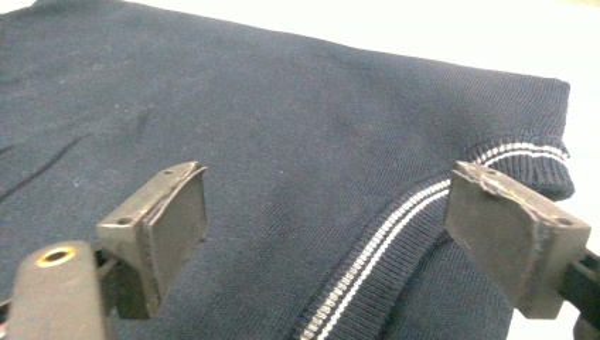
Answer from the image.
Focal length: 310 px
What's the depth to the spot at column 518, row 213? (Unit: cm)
6.9 centimeters
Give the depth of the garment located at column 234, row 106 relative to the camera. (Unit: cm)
21.6 centimeters
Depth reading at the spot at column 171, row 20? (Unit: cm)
31.8 centimeters
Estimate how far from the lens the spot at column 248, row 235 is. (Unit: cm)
14.5 centimeters
